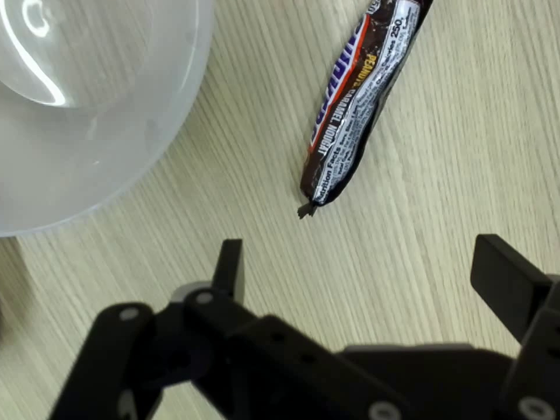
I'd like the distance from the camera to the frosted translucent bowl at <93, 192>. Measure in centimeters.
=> 19.3
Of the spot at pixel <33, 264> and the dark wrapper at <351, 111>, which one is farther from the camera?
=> spot at pixel <33, 264>
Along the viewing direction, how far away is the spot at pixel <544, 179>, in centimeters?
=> 26.8
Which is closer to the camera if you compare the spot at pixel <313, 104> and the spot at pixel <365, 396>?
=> spot at pixel <365, 396>
